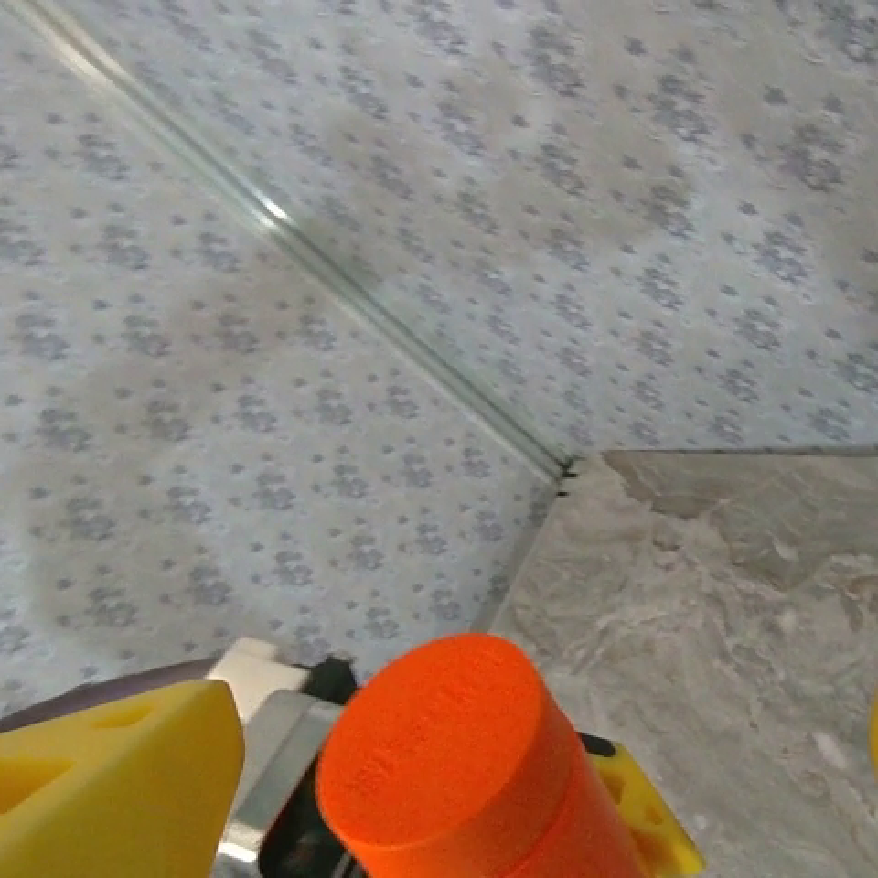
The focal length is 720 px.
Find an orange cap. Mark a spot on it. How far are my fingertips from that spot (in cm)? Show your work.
Where the fingertips would meet: pixel (555, 710), depth ≈ 9.3 cm
Orange cap: pixel (454, 767), depth ≈ 13.4 cm
Ahead = object depth − fingertip depth = 13.4 − 9.3 = 4.1 cm
Right of the fingertips ≈ -1.9 cm
Down from the fingertips ≈ 2.6 cm
Distance = √(ahead² + right² + down²) = √(4.1² + (-1.9)² + 2.6²) = 5.2 cm
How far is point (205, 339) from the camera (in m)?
0.740
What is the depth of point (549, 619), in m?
0.800
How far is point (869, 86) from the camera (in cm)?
37.8
